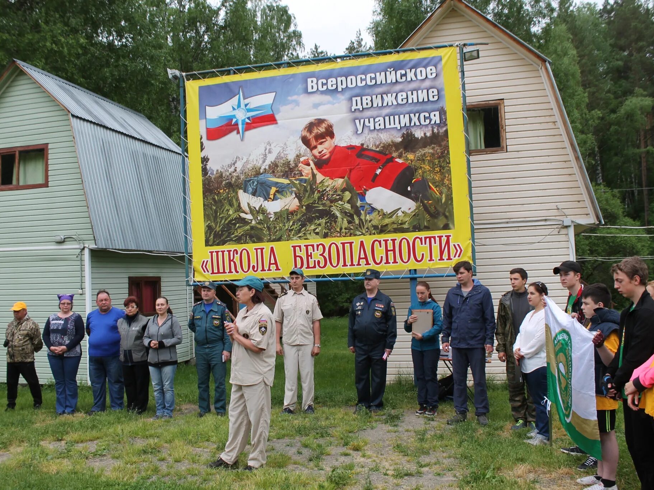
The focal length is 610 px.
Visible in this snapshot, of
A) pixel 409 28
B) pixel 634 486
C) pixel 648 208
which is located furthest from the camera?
pixel 648 208

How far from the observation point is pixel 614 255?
29857mm

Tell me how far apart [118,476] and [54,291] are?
8454 mm

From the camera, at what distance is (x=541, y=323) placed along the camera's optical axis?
670 centimetres

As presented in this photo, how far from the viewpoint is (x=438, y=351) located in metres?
8.68

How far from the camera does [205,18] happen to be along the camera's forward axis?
101 ft

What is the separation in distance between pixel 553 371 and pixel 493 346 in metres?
1.84

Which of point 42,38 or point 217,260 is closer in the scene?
point 217,260

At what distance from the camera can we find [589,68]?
1472 inches

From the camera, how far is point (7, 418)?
9.15 meters

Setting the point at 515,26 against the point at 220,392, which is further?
the point at 515,26

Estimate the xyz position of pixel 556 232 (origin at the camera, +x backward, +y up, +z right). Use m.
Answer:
(-11.53, 0.24, 4.32)

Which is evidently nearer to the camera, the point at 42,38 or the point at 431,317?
the point at 431,317

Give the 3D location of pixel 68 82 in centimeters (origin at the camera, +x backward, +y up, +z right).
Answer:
(-1562, 421, -669)

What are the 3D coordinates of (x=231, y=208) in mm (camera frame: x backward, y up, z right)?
(-11017, 660, -1730)

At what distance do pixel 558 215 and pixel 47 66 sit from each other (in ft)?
61.0

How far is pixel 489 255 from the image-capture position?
1166 centimetres

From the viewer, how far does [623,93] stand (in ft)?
128

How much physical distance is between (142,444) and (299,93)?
21.3ft

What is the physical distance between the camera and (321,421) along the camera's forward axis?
26.9 ft

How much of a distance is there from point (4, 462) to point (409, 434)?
183 inches

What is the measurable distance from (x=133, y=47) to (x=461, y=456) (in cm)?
2298

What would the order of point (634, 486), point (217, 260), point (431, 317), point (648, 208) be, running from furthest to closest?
point (648, 208)
point (217, 260)
point (431, 317)
point (634, 486)
